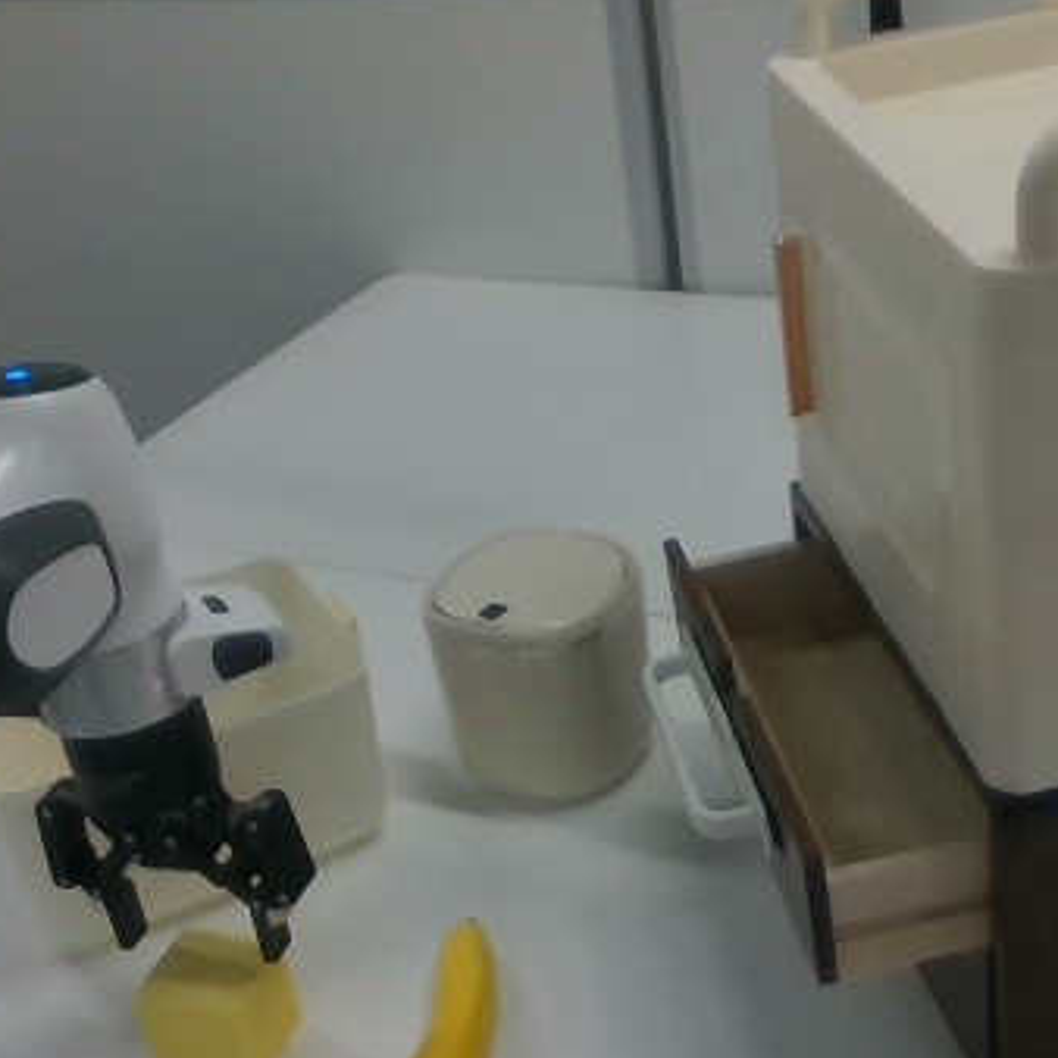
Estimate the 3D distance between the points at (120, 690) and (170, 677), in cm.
2.7
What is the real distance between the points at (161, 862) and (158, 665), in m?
0.138
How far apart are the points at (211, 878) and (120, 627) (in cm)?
16.2
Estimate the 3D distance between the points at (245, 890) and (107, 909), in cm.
9.7
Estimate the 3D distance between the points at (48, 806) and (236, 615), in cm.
16.2
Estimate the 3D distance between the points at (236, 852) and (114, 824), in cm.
6.6
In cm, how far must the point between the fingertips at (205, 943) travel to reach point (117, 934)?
5.0
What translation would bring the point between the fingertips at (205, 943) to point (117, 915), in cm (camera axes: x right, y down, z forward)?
-4.7, -1.7, -0.8
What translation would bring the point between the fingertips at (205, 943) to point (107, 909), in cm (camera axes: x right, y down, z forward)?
-5.2, -2.0, -0.9
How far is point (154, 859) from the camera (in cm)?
102.9
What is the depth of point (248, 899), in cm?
102.3
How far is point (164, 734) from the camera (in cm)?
96.4
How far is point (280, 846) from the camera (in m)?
1.004
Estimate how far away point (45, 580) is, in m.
0.840
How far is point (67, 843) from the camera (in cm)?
104.3
